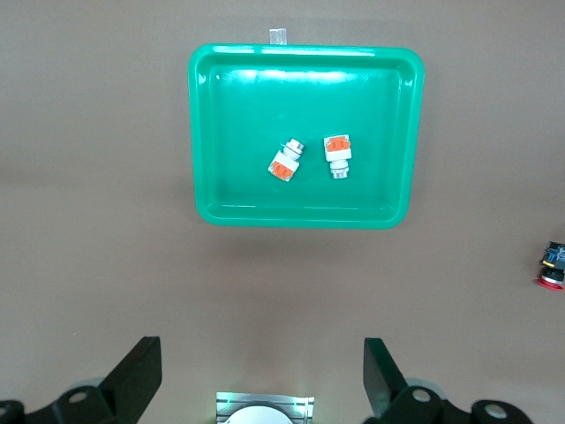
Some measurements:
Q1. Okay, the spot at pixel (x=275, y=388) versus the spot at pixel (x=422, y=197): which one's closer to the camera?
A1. The spot at pixel (x=422, y=197)

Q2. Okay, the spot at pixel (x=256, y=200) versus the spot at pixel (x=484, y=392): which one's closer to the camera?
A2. The spot at pixel (x=256, y=200)

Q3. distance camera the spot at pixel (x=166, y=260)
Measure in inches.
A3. 23.3 inches

